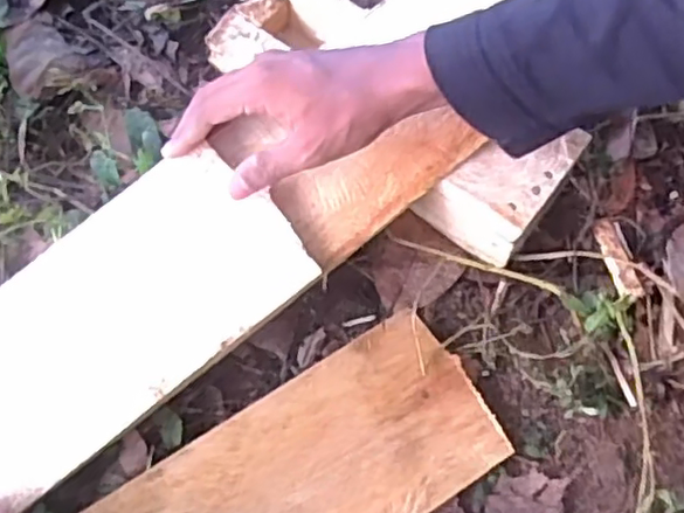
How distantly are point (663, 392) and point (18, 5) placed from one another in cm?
55.9

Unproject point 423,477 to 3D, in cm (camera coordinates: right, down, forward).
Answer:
(4.9, 13.5, 46.7)

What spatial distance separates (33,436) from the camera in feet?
1.417

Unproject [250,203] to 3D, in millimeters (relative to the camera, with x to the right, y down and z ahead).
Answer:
(-57, -33, 450)

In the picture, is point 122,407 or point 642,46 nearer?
point 642,46

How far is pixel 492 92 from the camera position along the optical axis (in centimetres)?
39.6

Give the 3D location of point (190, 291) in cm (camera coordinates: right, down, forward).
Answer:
(-9.4, 2.2, 44.9)

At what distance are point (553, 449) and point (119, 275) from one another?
0.970ft

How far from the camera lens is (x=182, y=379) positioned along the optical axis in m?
0.434

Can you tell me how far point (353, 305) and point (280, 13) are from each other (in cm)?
22.1

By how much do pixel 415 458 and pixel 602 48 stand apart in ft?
0.861

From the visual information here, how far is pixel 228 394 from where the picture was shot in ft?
1.571

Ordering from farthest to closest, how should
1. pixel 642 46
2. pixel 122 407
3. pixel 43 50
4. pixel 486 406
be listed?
pixel 43 50 > pixel 486 406 > pixel 122 407 > pixel 642 46

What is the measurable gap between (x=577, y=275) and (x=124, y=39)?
15.14 inches

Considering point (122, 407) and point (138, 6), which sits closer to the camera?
point (122, 407)

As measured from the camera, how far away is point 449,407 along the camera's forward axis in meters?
0.480

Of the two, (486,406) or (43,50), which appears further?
(43,50)

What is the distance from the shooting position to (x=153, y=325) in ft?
1.462

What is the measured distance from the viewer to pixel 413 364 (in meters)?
0.485

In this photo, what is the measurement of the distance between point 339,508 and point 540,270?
213 mm

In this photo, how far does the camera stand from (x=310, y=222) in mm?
461

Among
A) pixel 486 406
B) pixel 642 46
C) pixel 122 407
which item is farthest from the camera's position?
pixel 486 406

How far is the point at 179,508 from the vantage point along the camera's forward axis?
44.2cm
